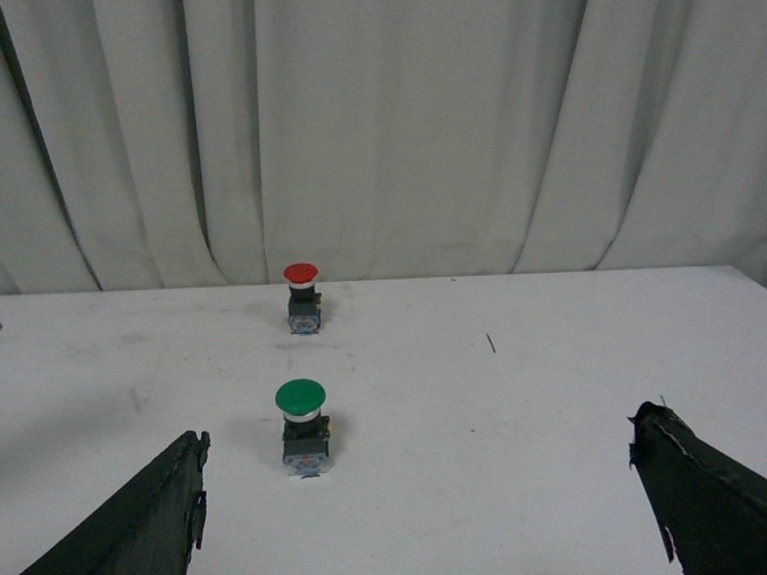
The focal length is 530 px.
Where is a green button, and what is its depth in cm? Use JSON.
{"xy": [300, 398], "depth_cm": 39.4}
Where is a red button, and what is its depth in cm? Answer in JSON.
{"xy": [304, 272], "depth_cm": 57.9}
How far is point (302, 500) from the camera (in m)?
0.409
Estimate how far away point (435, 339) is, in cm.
59.0
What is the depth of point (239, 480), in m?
0.428
